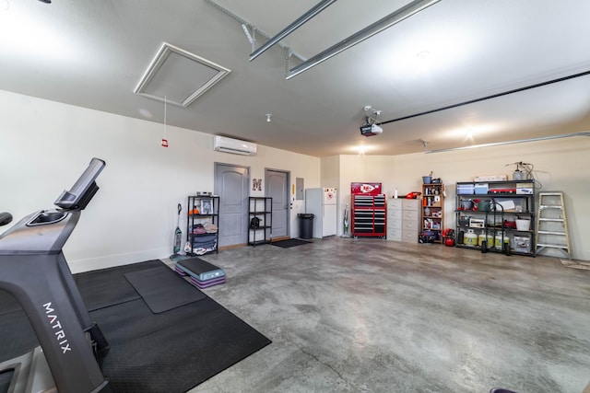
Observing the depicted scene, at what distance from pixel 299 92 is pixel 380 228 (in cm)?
539

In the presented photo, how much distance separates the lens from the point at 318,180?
26.0 ft

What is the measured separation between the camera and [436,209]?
6.66 m

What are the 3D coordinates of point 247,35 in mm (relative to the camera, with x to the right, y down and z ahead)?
(-417, -1419, 1928)

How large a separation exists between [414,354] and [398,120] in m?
3.66

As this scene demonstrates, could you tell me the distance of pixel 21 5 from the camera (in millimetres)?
1707

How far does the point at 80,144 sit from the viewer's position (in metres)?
3.69

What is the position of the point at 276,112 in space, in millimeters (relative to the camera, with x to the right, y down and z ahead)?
(-325, -1443, 3771)

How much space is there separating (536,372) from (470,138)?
4.90 m

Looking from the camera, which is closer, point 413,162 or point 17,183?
point 17,183

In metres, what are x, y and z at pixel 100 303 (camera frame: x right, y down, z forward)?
(-2.37, 1.30, 2.66)

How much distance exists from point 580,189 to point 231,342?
7490mm

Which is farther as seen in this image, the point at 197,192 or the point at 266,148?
the point at 266,148

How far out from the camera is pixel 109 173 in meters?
3.94

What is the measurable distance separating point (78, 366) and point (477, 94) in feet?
15.8

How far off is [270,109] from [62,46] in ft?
7.84

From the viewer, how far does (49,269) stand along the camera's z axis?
1.23m

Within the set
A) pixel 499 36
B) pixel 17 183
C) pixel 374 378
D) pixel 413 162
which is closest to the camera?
pixel 374 378

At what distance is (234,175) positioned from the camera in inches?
222

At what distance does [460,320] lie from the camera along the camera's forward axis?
234cm

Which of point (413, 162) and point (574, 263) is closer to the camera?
point (574, 263)

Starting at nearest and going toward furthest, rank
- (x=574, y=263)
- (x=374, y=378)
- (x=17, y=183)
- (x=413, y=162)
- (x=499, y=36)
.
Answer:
(x=374, y=378) → (x=499, y=36) → (x=17, y=183) → (x=574, y=263) → (x=413, y=162)

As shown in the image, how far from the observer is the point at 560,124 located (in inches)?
164
